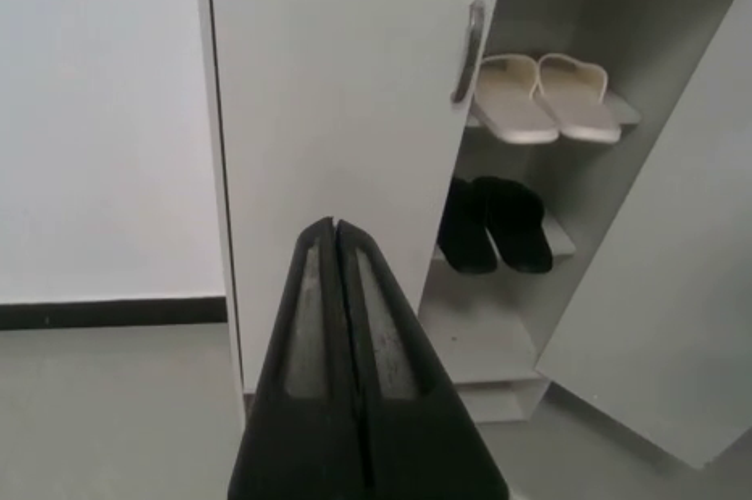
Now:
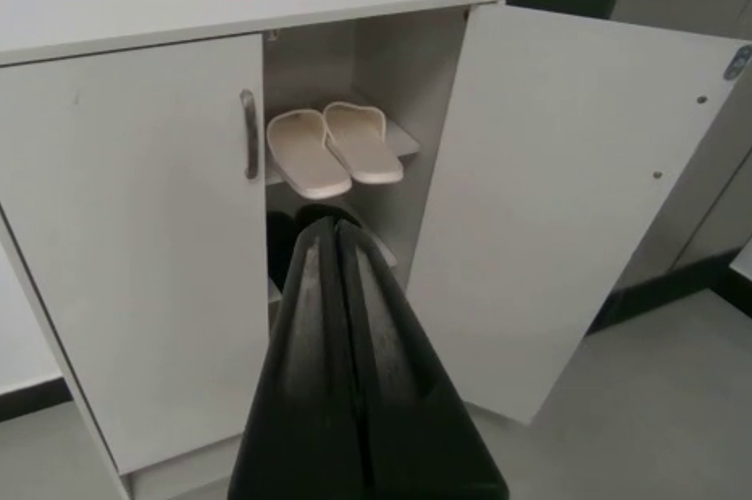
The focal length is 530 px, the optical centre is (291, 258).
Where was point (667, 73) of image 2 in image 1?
out of view
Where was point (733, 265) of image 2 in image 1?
out of view
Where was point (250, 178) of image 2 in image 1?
[456, 102]
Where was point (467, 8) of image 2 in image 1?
out of view
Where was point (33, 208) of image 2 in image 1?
[252, 89]
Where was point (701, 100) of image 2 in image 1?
out of view
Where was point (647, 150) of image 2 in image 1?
out of view
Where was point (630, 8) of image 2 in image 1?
out of view
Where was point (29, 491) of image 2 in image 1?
[160, 391]
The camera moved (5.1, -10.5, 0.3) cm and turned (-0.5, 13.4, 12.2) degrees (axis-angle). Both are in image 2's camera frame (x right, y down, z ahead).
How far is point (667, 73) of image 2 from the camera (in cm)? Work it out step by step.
Match in image 1: out of view, so can't triangulate
Depth ≈ 53.8 cm
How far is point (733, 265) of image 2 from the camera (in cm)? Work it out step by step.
Match in image 1: out of view, so can't triangulate
Depth ≈ 141.5 cm
